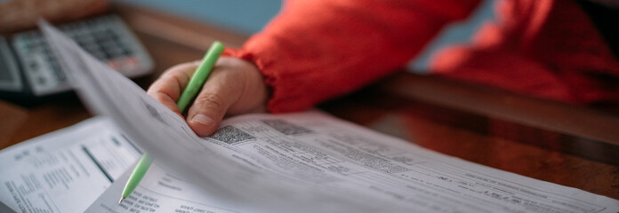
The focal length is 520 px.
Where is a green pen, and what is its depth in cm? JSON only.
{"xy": [182, 106], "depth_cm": 36.5}
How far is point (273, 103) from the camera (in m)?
0.43
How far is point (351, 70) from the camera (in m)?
0.49
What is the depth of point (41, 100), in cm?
47.8
